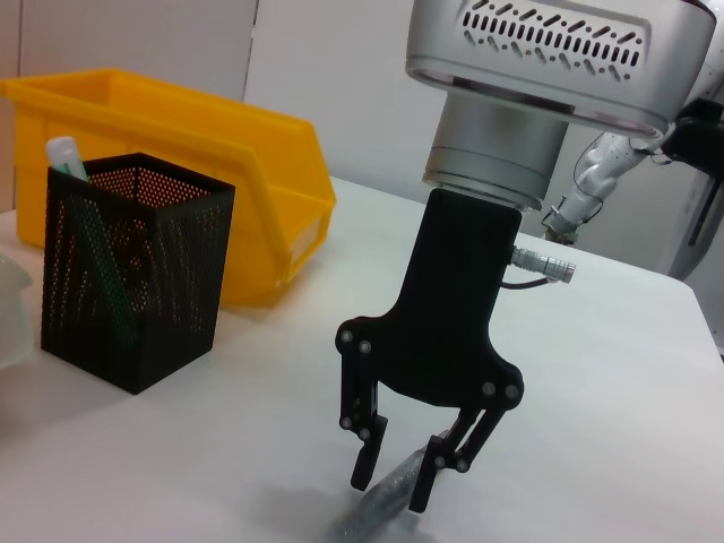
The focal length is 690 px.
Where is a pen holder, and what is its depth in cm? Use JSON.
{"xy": [136, 272], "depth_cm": 35.9}
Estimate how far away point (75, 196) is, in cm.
35.9
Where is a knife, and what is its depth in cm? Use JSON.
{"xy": [385, 503], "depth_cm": 33.4}
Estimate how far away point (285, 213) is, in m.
0.579
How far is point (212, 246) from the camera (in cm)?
39.8
